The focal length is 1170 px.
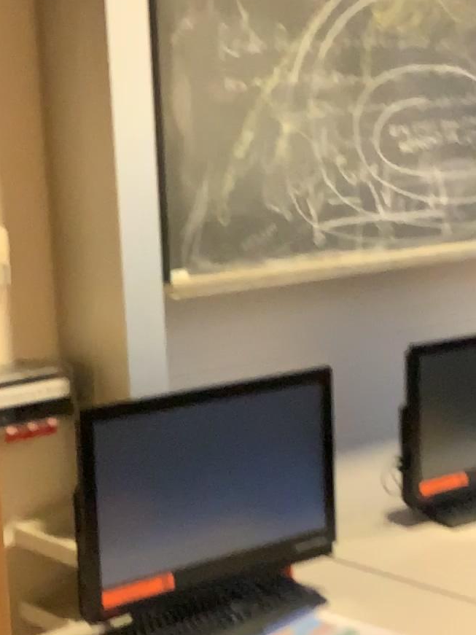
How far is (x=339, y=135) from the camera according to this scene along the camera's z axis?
2.72 meters

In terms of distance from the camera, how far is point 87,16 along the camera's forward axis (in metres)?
2.30

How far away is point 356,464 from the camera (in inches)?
125

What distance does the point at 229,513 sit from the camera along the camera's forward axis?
2.26 m

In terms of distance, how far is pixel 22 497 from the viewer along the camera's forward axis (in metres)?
2.52

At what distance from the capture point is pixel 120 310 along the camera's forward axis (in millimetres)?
2362

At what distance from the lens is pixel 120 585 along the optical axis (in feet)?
6.94

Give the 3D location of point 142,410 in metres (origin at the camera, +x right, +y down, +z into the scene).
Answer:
(-0.18, 0.17, 2.15)

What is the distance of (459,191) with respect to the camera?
3.04 m

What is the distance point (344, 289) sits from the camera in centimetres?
312

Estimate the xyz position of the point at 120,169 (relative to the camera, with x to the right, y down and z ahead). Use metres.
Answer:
(-0.23, -0.29, 2.32)
